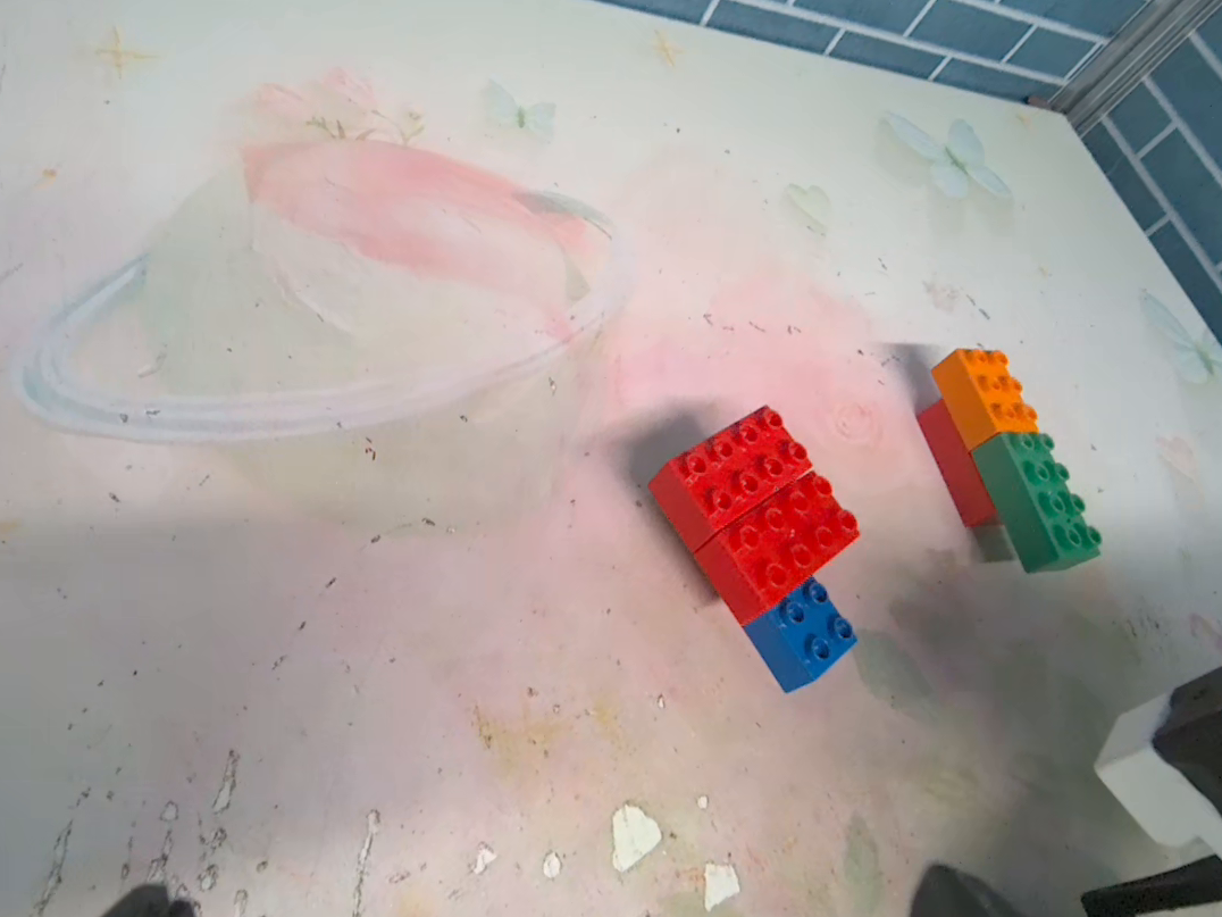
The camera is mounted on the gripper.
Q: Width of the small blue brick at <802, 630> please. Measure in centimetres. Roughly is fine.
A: Approximately 3 centimetres.
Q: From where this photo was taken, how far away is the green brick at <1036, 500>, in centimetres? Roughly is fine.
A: 36 centimetres, roughly.
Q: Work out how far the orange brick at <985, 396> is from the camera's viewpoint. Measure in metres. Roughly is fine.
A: It's roughly 0.38 metres from the lens.
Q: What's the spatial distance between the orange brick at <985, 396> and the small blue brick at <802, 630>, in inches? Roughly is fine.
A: Around 7 inches, point to point.
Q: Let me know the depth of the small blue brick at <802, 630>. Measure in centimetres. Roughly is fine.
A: Its depth is about 29 centimetres.
